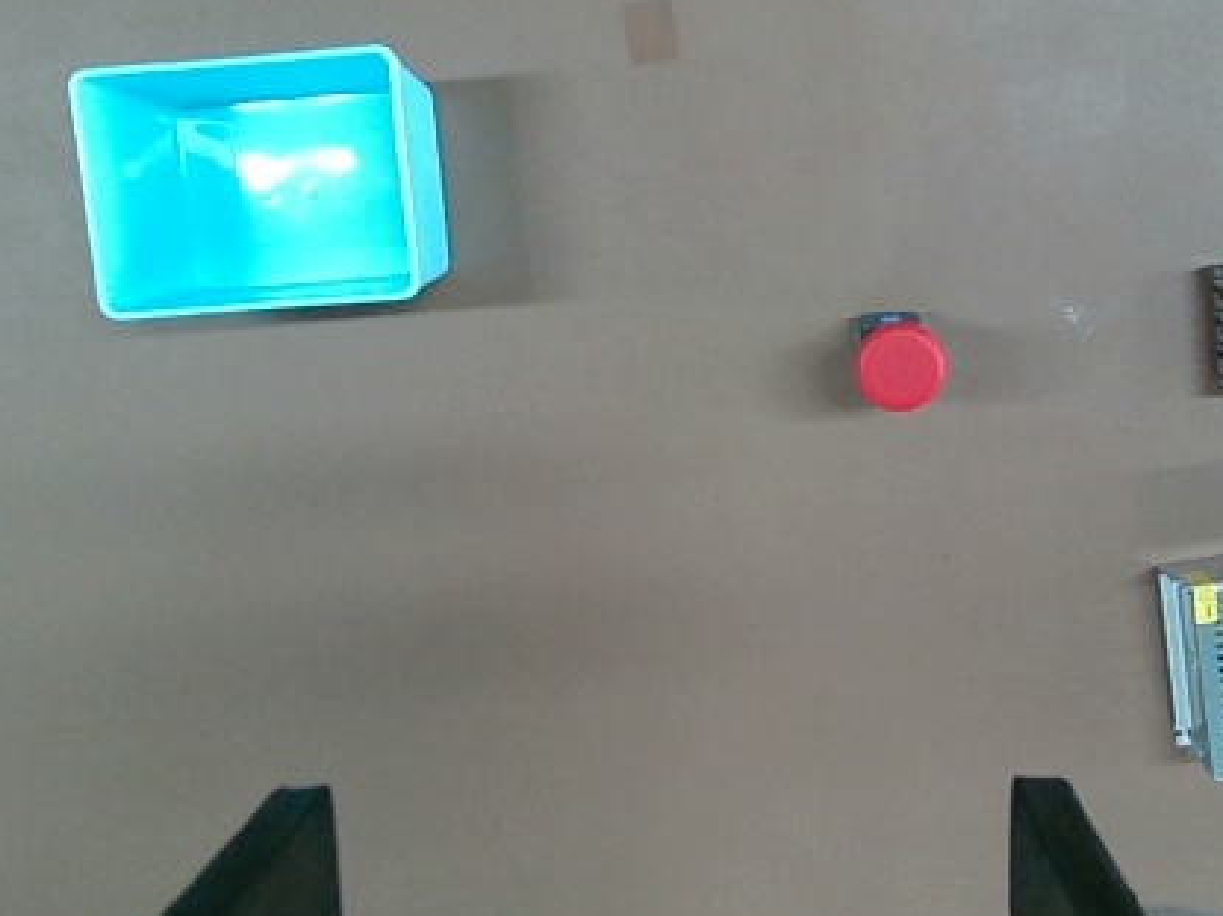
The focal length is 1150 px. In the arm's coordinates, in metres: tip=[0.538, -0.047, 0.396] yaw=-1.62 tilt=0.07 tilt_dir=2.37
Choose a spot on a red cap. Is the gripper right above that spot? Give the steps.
Red cap: at (903, 357)
Where the gripper would land: (768, 390)
Offset right in the picture ≈ 0.060 m
Offset up in the picture ≈ 0.024 m
Picture right, in the arm's axes = (cos(yaw), sin(yaw)) = (cos(-1.62), sin(-1.62)) = (-0.049, -0.999)
Picture up, in the arm's axes = (-sin(yaw), cos(yaw)) = (0.999, -0.049)
Move = offset right × picture right + offset up × picture up = 0.060 × (-0.049, -0.999) + 0.024 × (0.999, -0.049) = (0.021, -0.061) m
Target = tip + move = (0.538, -0.047) + (0.021, -0.061) = (0.559, -0.108) m
Distance to move = √(0.021² + (-0.061)²) = 0.065 m
Lined up (within 0.02 m)? 0.065 ≥ 0.02, so no
